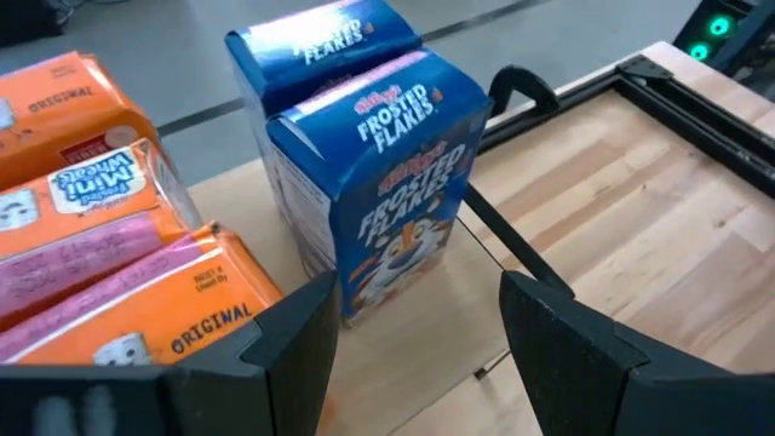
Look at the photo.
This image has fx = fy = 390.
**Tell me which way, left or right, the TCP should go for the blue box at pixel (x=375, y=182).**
left

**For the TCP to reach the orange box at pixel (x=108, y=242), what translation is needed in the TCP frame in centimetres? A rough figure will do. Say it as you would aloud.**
left eight centimetres / up two centimetres / back one centimetre

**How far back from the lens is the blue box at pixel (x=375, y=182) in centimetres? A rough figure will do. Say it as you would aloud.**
thirteen centimetres

